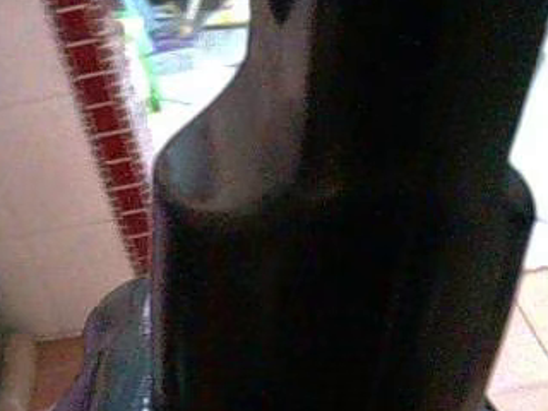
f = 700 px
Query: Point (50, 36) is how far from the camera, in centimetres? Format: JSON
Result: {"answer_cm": 105.3}
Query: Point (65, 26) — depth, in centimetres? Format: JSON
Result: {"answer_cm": 103.9}
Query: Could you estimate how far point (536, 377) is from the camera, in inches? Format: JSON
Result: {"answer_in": 44.0}
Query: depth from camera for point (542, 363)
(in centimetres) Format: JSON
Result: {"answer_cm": 114.0}
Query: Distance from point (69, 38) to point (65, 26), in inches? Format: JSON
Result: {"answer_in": 0.7}
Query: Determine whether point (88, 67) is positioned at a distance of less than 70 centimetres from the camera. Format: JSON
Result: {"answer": false}
